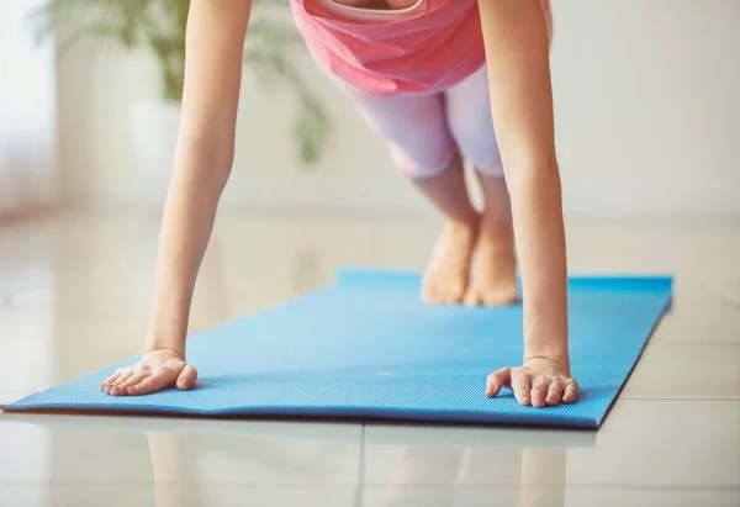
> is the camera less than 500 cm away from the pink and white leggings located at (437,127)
Yes.
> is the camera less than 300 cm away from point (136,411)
Yes.
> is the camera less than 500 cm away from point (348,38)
Yes.
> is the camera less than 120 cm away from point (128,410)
No.
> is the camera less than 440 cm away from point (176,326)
Yes.
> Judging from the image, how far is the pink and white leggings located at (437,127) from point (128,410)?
104.2 cm.
